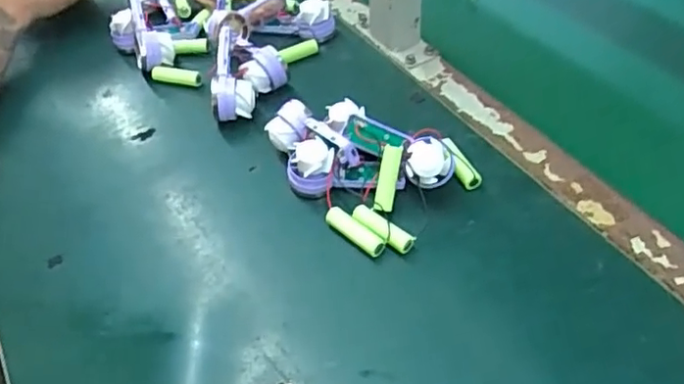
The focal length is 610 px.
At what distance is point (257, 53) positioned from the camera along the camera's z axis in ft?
1.92

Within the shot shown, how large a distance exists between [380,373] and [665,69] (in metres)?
0.43

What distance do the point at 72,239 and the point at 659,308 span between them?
44.0 centimetres

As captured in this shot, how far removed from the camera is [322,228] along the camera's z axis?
1.552 feet

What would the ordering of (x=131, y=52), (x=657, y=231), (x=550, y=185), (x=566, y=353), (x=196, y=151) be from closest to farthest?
(x=566, y=353)
(x=657, y=231)
(x=550, y=185)
(x=196, y=151)
(x=131, y=52)

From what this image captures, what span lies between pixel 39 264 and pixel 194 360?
0.527 ft

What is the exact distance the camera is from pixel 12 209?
20.66 inches

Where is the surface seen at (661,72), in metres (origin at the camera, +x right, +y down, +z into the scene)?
(0.315, -0.117, 0.599)

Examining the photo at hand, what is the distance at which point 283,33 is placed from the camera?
0.65 meters

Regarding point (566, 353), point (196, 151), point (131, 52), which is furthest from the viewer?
point (131, 52)

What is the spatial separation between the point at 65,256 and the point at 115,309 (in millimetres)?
74

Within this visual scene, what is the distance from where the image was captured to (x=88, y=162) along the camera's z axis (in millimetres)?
570

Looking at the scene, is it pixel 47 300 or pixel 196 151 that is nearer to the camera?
pixel 47 300

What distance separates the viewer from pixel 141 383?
15.37 inches

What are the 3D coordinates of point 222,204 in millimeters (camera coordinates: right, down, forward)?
(-100, 10, 510)

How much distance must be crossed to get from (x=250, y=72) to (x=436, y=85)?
177 millimetres

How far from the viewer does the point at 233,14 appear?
2.095 ft

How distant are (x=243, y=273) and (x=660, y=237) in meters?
0.31

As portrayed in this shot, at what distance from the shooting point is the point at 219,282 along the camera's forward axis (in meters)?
0.45

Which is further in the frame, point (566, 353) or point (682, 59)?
point (682, 59)

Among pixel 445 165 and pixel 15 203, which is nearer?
pixel 445 165

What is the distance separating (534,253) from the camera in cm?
44.6

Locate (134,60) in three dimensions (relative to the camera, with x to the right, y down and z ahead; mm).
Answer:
(-226, -144, 664)
